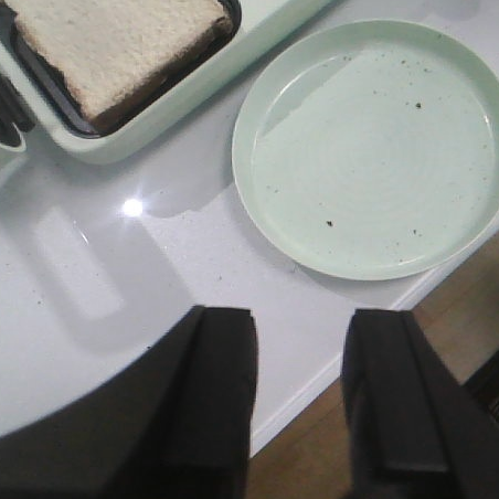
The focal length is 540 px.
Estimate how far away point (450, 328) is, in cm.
102.1
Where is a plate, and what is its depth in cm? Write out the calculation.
Position in the image: (375, 135)
Opposite edges: (334, 28), (415, 271)
Span in the image = √((415 − 334)² + (271 − 28)²) = 256 px
True span ≈ 18.0 cm
Distance from the camera = focal length × true span ÷ span in the image = 540 × 18.0 ÷ 256 = 38.0 cm
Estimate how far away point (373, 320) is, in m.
0.11
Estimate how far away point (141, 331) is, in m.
0.36
